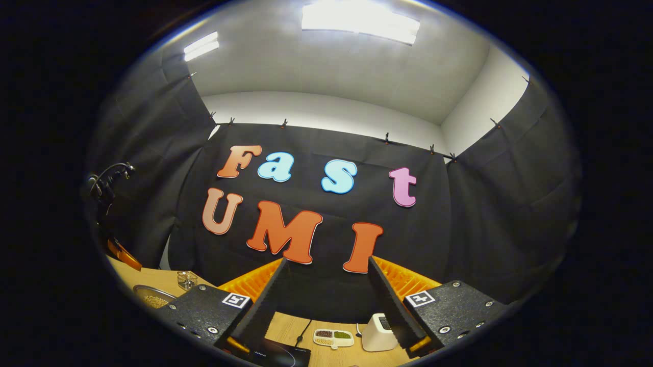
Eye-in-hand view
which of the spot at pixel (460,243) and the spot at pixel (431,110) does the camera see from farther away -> the spot at pixel (431,110)
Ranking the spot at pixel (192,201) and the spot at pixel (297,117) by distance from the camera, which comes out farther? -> the spot at pixel (297,117)
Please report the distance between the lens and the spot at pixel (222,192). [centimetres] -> around 84.4 centimetres
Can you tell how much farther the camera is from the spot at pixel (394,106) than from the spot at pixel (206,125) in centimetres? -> around 89.8 centimetres
